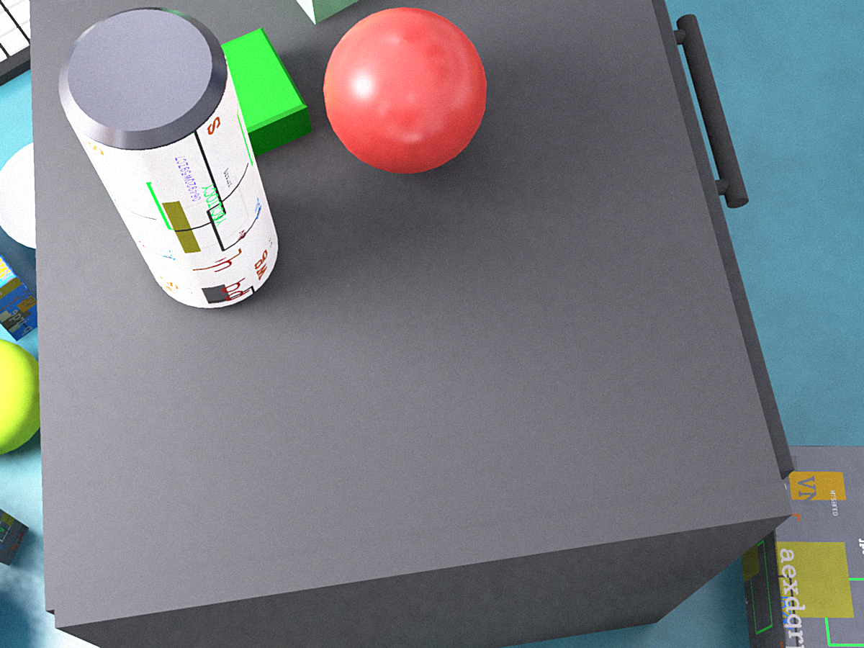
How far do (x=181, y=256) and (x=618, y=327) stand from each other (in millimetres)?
177

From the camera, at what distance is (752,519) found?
0.444m

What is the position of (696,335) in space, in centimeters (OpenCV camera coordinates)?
(10.7, 0.5, 47.3)

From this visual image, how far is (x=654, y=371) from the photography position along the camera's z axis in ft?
1.533

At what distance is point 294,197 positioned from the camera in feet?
1.632

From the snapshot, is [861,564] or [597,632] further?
[597,632]

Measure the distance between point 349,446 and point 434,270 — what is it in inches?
3.25

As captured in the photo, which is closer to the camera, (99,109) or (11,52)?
(99,109)

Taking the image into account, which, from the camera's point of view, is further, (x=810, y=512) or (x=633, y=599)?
(x=810, y=512)

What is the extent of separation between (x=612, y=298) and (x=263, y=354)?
145 mm

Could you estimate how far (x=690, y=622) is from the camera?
723 millimetres

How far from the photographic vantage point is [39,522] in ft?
2.456

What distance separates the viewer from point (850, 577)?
0.656m

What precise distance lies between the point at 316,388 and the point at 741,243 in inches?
17.74

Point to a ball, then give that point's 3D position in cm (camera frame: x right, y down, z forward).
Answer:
(405, 90), at (-1.0, -8.9, 44.5)

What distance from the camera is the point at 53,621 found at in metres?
0.725

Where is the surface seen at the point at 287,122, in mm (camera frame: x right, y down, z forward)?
(-61, -85, 492)

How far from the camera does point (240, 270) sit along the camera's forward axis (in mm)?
452
